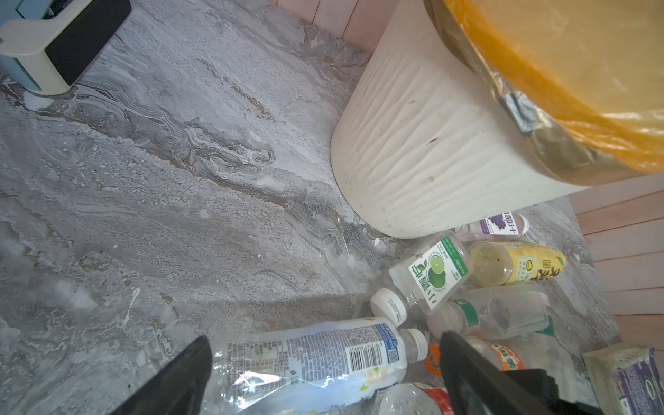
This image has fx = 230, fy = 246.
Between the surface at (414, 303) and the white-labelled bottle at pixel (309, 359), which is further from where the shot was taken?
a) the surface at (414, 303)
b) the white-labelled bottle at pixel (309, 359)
a
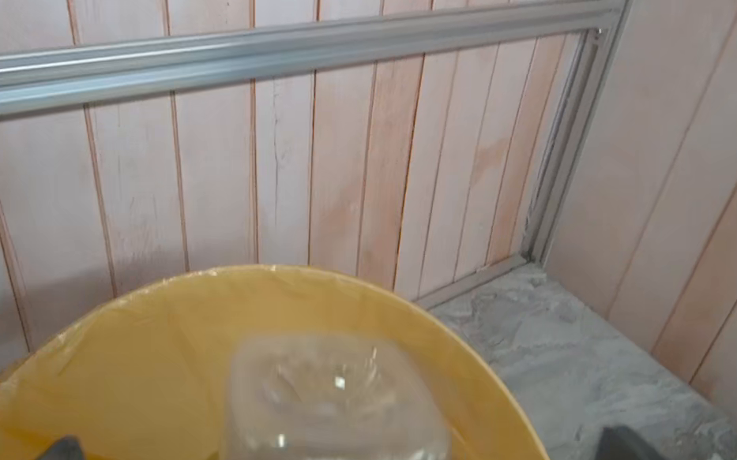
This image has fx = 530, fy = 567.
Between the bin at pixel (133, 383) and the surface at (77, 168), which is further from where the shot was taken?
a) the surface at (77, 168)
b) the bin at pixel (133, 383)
a
